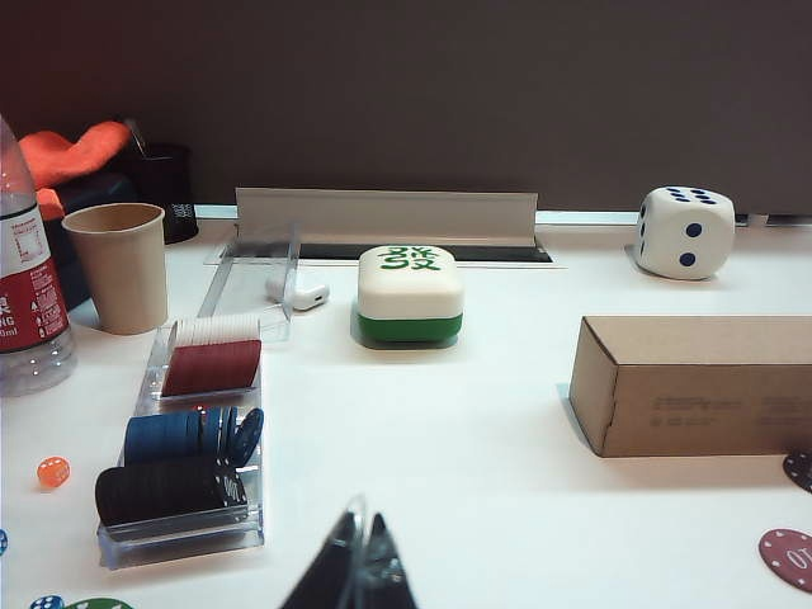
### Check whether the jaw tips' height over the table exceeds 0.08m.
yes

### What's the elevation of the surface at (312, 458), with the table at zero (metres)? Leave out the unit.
0.000

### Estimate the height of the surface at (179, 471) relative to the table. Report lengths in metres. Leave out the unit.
0.038

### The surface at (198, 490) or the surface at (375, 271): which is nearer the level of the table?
surface at (198, 490)

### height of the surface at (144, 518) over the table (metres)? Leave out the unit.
0.027

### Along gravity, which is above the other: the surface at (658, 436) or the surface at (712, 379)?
surface at (712, 379)

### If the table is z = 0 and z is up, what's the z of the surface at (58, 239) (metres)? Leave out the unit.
0.075

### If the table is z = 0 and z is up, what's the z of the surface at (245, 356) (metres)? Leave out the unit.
0.036

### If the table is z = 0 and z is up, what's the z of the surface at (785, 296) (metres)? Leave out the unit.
0.000

